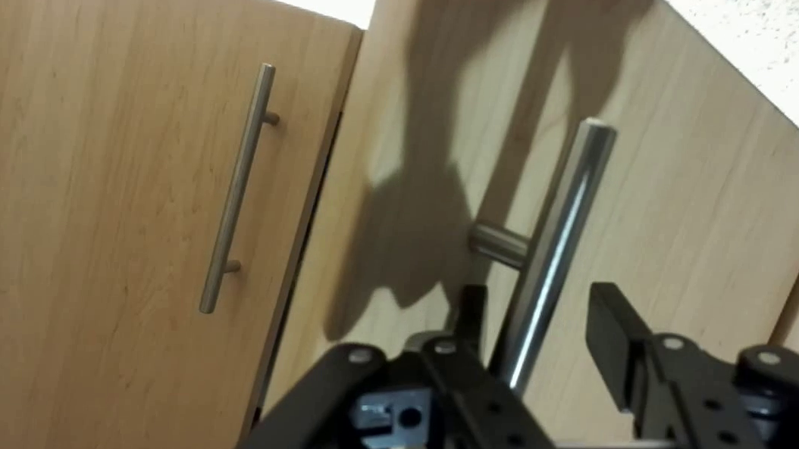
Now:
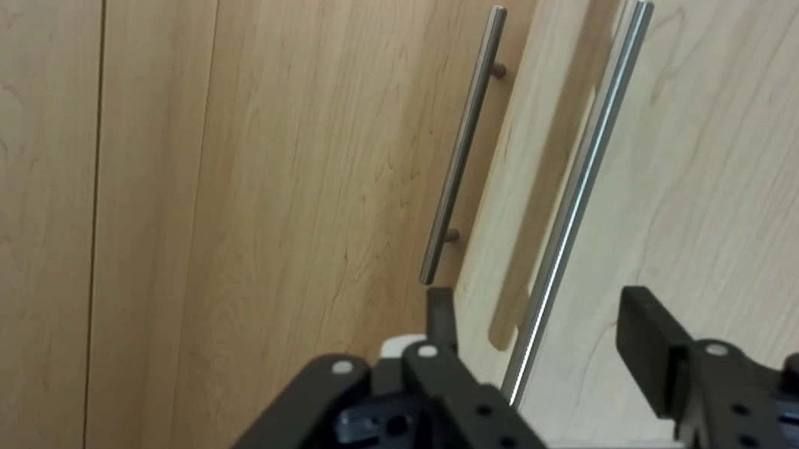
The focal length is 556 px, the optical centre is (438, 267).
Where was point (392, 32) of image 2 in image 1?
[171, 75]
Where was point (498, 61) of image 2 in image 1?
[270, 110]
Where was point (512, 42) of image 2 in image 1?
[285, 94]
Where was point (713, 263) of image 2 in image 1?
hidden
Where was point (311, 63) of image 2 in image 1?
[86, 96]
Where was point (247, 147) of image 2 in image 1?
[12, 176]
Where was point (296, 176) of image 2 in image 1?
[70, 207]
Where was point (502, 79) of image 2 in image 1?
[276, 126]
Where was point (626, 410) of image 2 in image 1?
hidden
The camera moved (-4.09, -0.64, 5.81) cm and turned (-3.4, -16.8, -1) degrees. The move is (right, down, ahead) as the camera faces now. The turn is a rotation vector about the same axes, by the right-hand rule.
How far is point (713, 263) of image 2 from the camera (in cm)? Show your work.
Same point in image 1: hidden, so can't triangulate
Depth ≈ 35.6 cm
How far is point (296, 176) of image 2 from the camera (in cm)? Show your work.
Same point in image 1: (70, 207)
Lens distortion: small
Corrected for the turn = (70, 207) rotated by (3.4, 16.8, 1) degrees = (271, 179)
Disparity in x = 271 − 296 = -25 px
Pixels from centre = 271 − 438 = -167 px
Depth = (focal length × move right − pixels from centre × move ahead) / disparity = (556 × (-4.09) − (-167) × 5.81) / (-25) = (-2274.04 − (-970.27)) / (-25) = -1303.77 / (-25) = 52.2 cm
